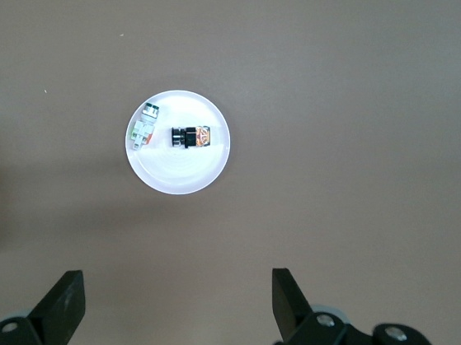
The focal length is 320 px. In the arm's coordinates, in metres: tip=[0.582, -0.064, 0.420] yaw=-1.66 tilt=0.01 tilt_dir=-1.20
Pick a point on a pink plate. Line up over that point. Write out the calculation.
Pink plate: pixel (181, 176)
Where the gripper would land: (188, 166)
Gap right in the image ~ -0.012 m
Gap up in the image ~ -0.018 m
Image right, in the arm's axes = (cos(yaw), sin(yaw)) = (cos(-1.66), sin(-1.66)) = (-0.089, -0.996)
Image up, in the arm's axes = (-sin(yaw), cos(yaw)) = (0.996, -0.089)
Move = gap right * image right + gap up * image up = -0.012 * (-0.089, -0.996) + (-0.018) * (0.996, -0.089) = (-0.017, 0.014) m
New position = tip + move = (0.582, -0.064) + (-0.017, 0.014) = (0.565, -0.050) m
Length of the move = sqrt((-0.017)**2 + 0.014**2) = 0.022 m
Lined up to begin with (within 0.02 m)? 0.022 >= 0.02, so no
